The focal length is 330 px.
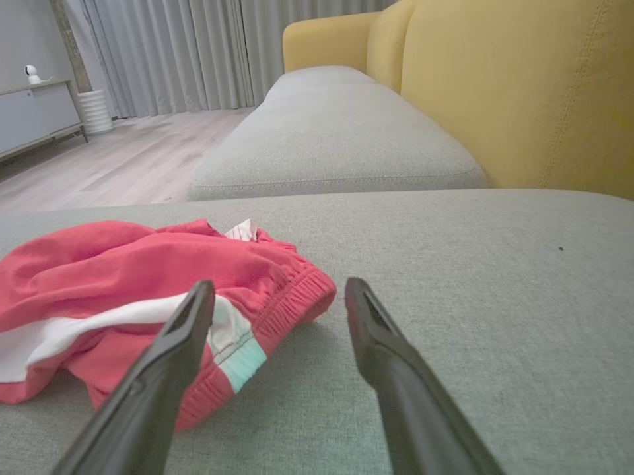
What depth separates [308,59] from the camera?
2582mm

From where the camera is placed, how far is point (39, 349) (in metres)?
0.138

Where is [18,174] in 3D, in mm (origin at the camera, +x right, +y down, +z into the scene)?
(-1976, -433, 1937)

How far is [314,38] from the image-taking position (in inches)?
98.56

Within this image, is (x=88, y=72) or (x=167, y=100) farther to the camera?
(x=167, y=100)

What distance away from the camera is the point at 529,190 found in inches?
16.34

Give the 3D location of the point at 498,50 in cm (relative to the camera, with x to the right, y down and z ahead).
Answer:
(31.6, -32.8, 62.9)

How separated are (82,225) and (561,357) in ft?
1.043

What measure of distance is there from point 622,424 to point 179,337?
0.668 feet

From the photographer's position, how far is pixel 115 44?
125.32 inches

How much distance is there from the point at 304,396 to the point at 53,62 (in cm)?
370.6

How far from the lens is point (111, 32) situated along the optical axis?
10.276 ft

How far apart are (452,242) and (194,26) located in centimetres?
375.2

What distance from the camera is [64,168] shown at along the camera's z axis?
195.0 cm

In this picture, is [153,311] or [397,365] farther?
[153,311]

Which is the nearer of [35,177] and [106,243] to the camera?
[106,243]

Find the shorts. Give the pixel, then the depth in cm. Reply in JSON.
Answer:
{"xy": [116, 277], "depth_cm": 16.4}

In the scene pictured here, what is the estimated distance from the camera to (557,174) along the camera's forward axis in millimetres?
530
